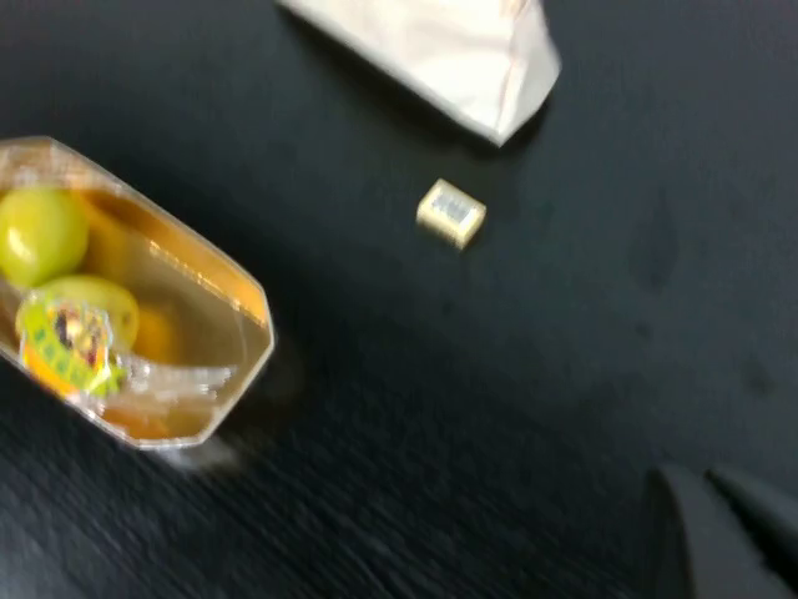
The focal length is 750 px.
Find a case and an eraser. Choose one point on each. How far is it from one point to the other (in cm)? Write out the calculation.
Case: at (448, 51), depth ≈ 45.2 cm
Eraser: at (450, 212), depth ≈ 44.2 cm
Offset across the image ≈ 9.7 cm
Depth offset = 45.2 - 44.2 = 1.0 cm
Straight-line distance = √(offset across the image² + depth offset²) = √(9.7² + 1.0²) = 9.8 cm
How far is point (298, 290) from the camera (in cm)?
43.0
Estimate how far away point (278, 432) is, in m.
0.399
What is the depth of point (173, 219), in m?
0.406
